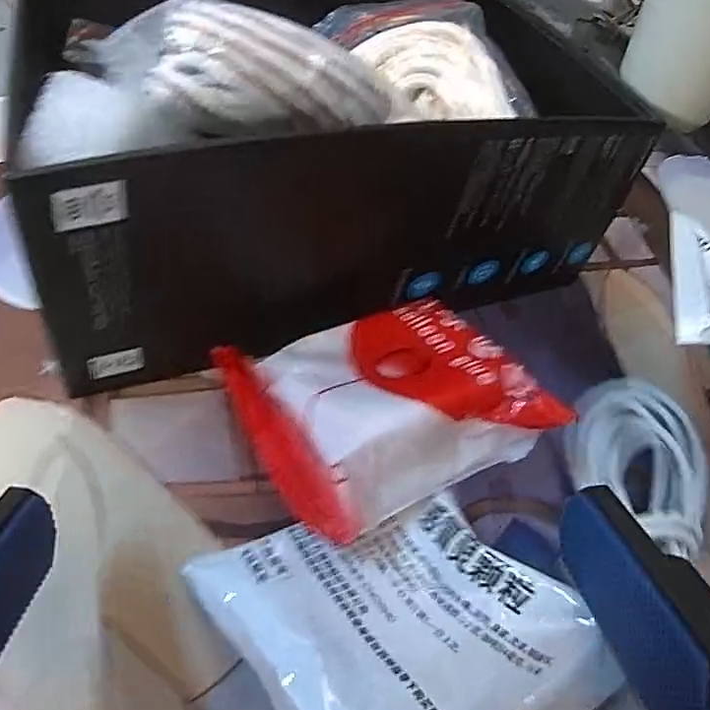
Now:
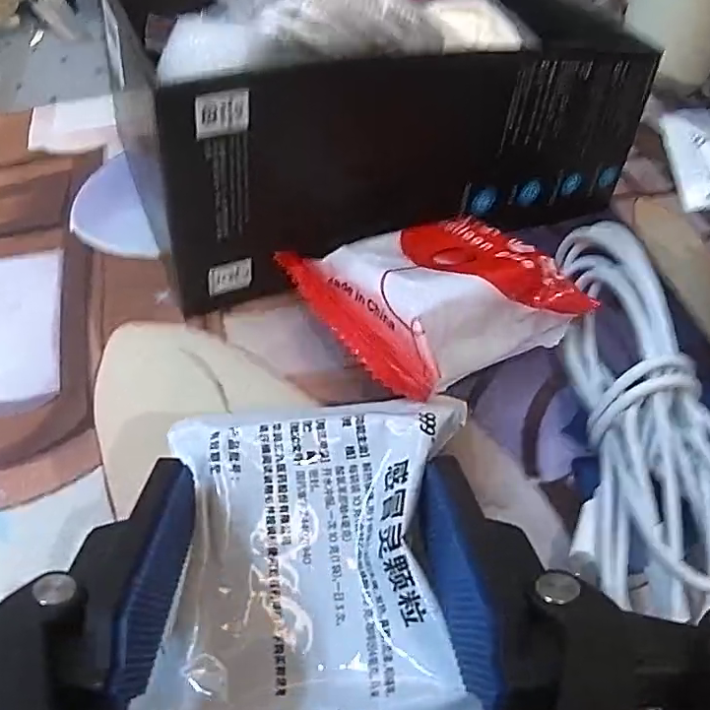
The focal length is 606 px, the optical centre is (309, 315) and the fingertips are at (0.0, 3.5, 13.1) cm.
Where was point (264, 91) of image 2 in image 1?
[144, 177]
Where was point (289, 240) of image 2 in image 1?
[195, 332]
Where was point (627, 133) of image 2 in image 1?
[611, 207]
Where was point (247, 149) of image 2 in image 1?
[125, 239]
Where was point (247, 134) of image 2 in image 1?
[123, 225]
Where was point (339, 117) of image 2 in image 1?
[247, 202]
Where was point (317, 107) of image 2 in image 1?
[217, 192]
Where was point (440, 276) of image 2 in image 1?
[378, 400]
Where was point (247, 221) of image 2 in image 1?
[131, 312]
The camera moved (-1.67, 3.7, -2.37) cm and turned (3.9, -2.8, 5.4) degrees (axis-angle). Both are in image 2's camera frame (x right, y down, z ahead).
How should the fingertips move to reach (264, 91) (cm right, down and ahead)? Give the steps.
In image 1: (144, 177)
Lens distortion: small
With the camera's turn undone = (144, 177) rotated by (-3.9, 2.8, -5.4) degrees = (167, 235)
Shift in y = 235 - 91 = 144 px
Pixels from centre = 235 - 315 = -80 px
Depth = (focal length * move down - pixels from centre * move ahead) / shift = (606 * 3.7 - (-80) * (-2.37)) / 144 = (2242.2 - 189.6) / 144 = 2052.6 / 144 = 14.3 cm
Right of the camera ≈ -1.1 cm
Down from the camera ≈ -5.5 cm
Offset = (right, down, depth) - fingertips = (-1.1, -5.5, 14.3) - (0.0, 3.5, 13.1) = (-1.1, -9.0, 1.2) cm
Would closing now pinch that exact spot? no
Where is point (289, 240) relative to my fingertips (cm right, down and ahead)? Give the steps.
In image 1: (195, 332)
Lens distortion: small
With the camera's turn undone = (195, 332) rotated by (-3.9, 2.8, -5.4) degrees = (229, 382)
Shift in y = 382 - 240 = 142 px
Pixels from centre = 382 - 315 = 67 px
Depth = (focal length * move down - pixels from centre * move ahead) / shift = (606 * 3.7 - 67 * (-2.37)) / 142 = (2242.2 - (-158.79)) / 142 = 2400.99 / 142 = 16.9 cm
Right of the camera = (x - centre x) * depth / focal length = (289 - 309) * 16.9 / 606 = -0.6 cm
Down from the camera = (y - centre y) * depth / focal length = (240 - 315) * 16.9 / 606 = -2.1 cm
Offset = (right, down, depth) - fingertips = (-0.6, -2.1, 16.9) - (0.0, 3.5, 13.1) = (-0.6, -5.6, 3.8) cm
Would closing now pinch that exact spot? no
